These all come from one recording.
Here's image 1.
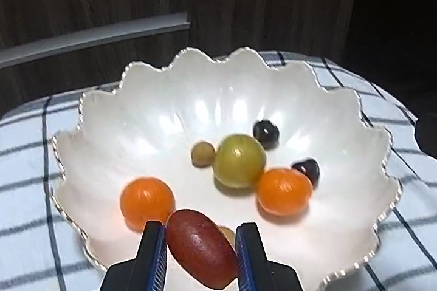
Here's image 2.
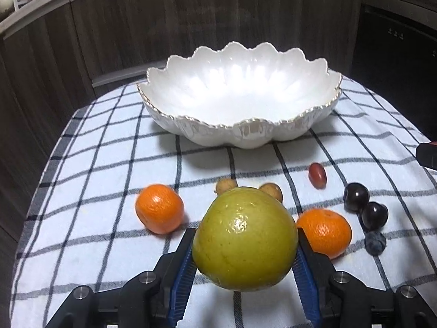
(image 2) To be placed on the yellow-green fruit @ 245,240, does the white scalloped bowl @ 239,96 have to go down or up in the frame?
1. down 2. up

1

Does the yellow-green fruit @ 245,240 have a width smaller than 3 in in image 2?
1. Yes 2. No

1

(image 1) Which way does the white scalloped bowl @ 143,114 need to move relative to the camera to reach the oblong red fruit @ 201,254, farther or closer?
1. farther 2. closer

2

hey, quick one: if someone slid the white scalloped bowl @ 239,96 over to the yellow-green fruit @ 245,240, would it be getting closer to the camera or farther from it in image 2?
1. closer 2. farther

1

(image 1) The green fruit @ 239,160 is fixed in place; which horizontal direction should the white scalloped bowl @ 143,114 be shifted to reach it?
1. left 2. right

2

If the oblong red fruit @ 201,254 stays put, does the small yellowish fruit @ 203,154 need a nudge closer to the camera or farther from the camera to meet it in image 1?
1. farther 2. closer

2

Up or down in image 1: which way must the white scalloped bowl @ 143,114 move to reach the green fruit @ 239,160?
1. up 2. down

2

